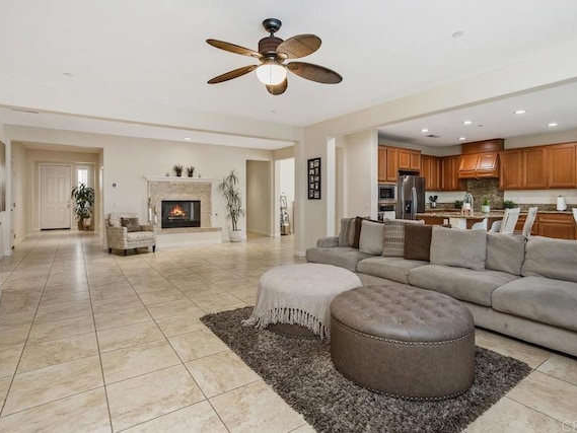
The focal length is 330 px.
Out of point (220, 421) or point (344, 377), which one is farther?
point (344, 377)

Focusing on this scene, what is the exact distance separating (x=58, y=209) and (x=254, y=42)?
11.1 meters

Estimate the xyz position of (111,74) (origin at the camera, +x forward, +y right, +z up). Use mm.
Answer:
(3839, -2052, 1643)

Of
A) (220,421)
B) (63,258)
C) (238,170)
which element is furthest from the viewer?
(238,170)

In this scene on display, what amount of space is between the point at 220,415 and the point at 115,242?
593cm

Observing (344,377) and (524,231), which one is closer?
(344,377)

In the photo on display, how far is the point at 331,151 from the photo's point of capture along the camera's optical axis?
6203 millimetres

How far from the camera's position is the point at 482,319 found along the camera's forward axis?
2764 mm

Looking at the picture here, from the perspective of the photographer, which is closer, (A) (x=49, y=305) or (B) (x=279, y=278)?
(B) (x=279, y=278)

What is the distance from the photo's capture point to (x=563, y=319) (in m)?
2.25

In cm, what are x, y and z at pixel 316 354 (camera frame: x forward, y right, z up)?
(237, 20, -99)

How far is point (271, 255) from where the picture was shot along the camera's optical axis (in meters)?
6.83

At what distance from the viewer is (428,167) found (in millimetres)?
8561

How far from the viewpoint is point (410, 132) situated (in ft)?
22.8

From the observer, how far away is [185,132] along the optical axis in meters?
7.35

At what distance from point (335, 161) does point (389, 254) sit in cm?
337

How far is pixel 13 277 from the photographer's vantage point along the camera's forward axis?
4733mm

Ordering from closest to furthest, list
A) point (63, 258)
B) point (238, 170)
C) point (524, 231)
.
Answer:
point (524, 231) → point (63, 258) → point (238, 170)

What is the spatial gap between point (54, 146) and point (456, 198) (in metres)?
10.4

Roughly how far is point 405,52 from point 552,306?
254 cm

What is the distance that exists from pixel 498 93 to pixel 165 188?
7.23 m

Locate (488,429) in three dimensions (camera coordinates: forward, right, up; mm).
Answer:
(1620, 980, -1044)

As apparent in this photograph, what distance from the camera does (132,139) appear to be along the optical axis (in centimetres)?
792
